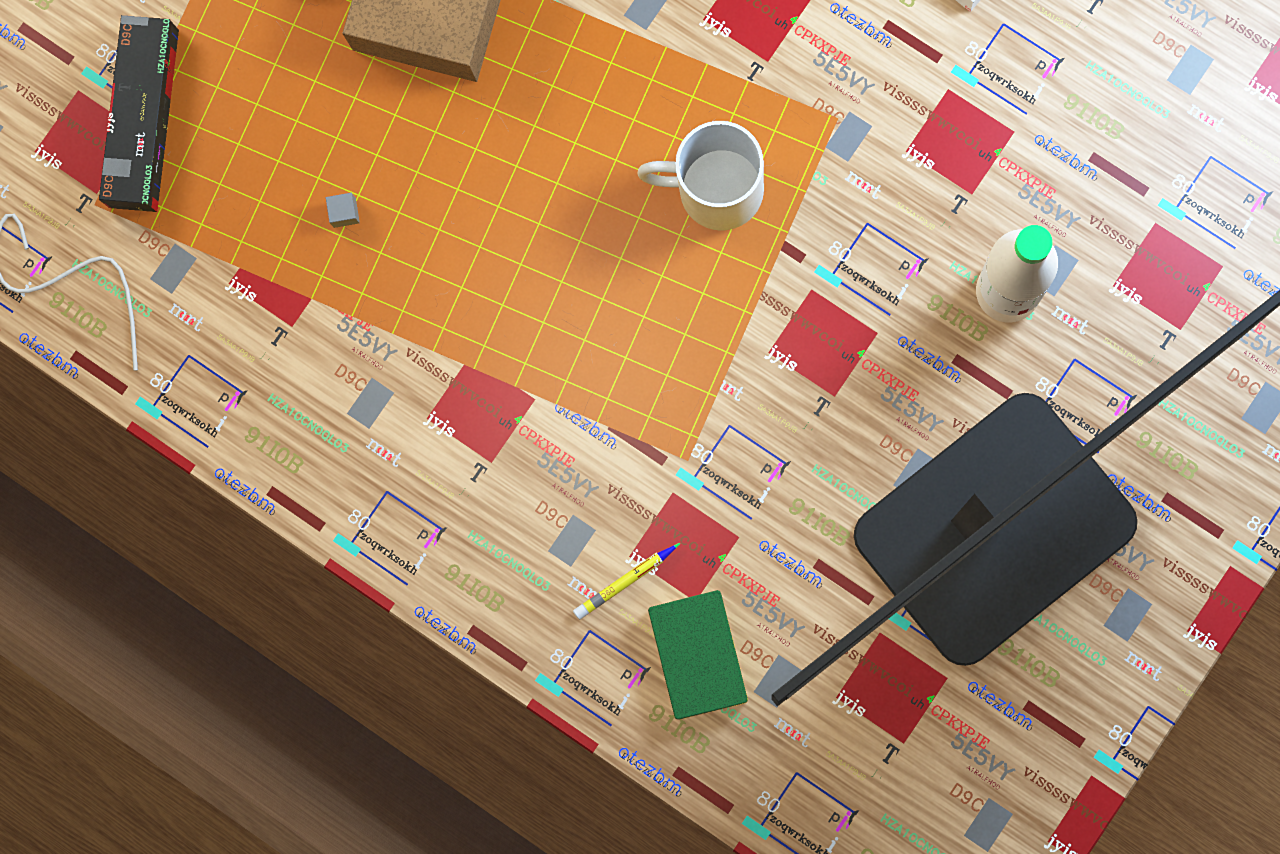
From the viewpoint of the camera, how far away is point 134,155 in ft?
7.65

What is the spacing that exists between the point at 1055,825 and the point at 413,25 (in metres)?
0.94

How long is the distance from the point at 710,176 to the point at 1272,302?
0.66 meters

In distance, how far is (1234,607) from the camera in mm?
2269

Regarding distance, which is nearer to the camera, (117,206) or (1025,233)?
(1025,233)

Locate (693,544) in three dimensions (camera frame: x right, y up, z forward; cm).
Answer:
(4.9, -10.8, 230.1)

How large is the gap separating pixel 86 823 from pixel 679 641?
119.8 cm

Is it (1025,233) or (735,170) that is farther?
(735,170)

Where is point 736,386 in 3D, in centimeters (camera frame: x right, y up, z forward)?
(8.9, 3.7, 231.7)

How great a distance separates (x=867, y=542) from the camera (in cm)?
228.3

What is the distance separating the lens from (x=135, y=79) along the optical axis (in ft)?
7.68

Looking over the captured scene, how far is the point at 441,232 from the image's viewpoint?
234.8cm

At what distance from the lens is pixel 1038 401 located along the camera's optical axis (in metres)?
2.29

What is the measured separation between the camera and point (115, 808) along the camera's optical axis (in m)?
3.16

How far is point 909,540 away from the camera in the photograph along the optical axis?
228.1 centimetres

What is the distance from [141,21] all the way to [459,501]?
1.776ft

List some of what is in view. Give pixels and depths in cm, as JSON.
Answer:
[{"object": "mug", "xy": [714, 175], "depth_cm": 233.7}, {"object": "pen", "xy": [623, 582], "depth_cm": 229.0}]
